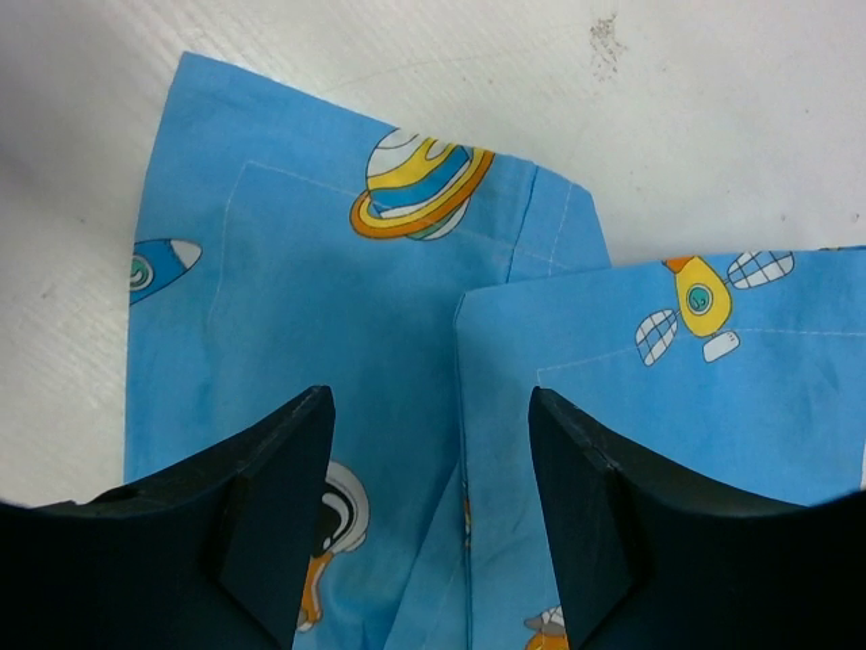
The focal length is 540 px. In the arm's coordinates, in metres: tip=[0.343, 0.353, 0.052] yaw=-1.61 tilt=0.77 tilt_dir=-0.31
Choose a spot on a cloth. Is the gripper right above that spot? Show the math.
Cloth: pixel (447, 244)
Where the gripper would land: (406, 374)
Offset right in the picture ~ 0.013 m
Offset up in the picture ~ 0.044 m
Picture right, in the arm's axes = (cos(yaw), sin(yaw)) = (cos(-1.61), sin(-1.61)) = (-0.039, -0.999)
Picture up, in the arm's axes = (-sin(yaw), cos(yaw)) = (0.999, -0.039)
Move = offset right * picture right + offset up * picture up = 0.013 * (-0.039, -0.999) + 0.044 * (0.999, -0.039) = (0.043, -0.015) m
Target = tip + move = (0.343, 0.353) + (0.043, -0.015) = (0.386, 0.338) m
Distance to move = sqrt(0.043**2 + (-0.015)**2) = 0.046 m
Lined up (within 0.02 m)? 0.046 >= 0.02, so no
